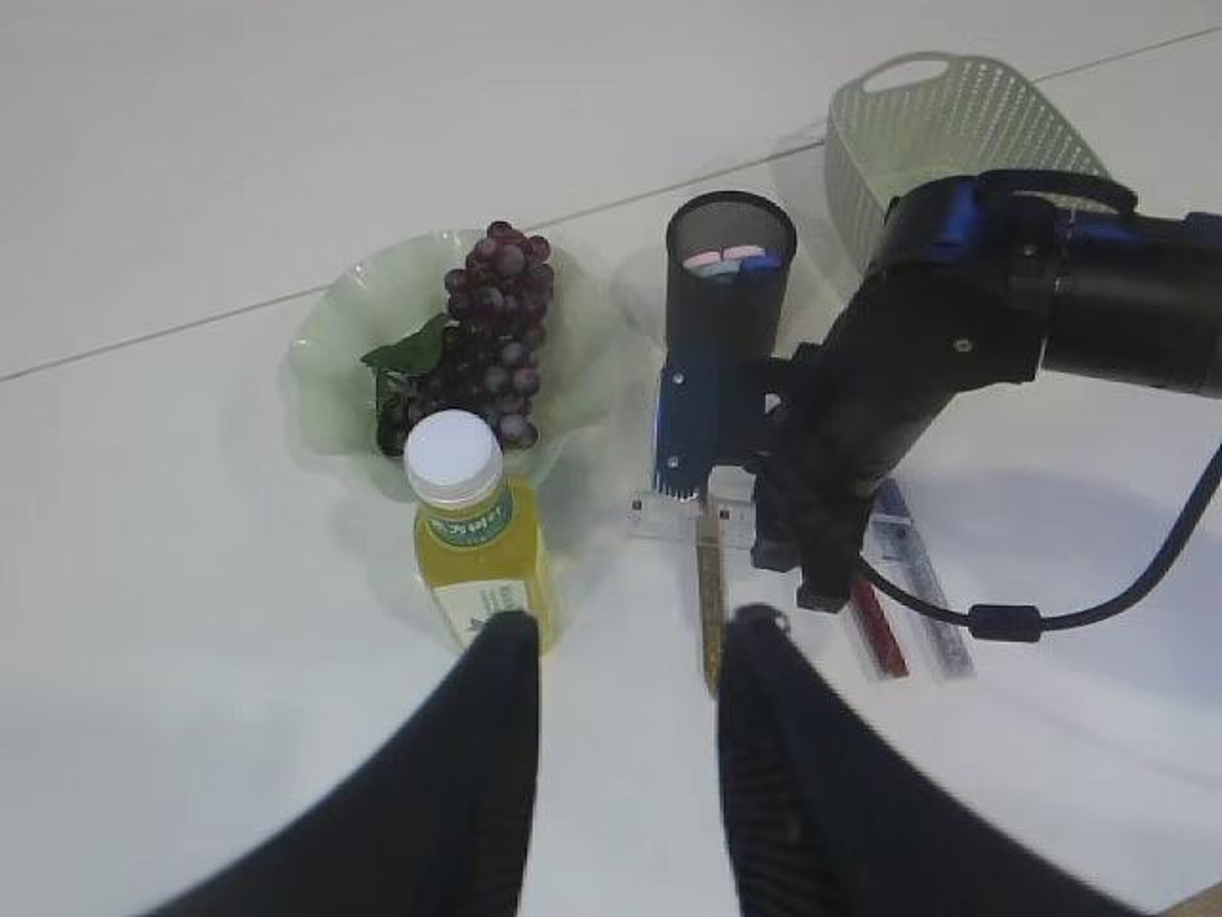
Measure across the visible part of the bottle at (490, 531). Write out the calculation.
True span ~ 5.9 cm
Opposite edges: (414, 545), (536, 523)
Span in pixels = sqrt((536 - 414)**2 + (545 - 523)**2) = 124 px
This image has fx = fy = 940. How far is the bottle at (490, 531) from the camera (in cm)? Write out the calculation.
Distance from the camera = focal length * true span / span in pixels = 940 * 5.9 / 124 = 44.7 cm
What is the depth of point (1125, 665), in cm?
54.5
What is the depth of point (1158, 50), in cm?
83.3
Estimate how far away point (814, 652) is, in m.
0.56
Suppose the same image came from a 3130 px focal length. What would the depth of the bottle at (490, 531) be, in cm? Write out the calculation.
Distance from the camera = focal length * true span / span in pixels = 3130 * 5.9 / 124 = 148.9 cm
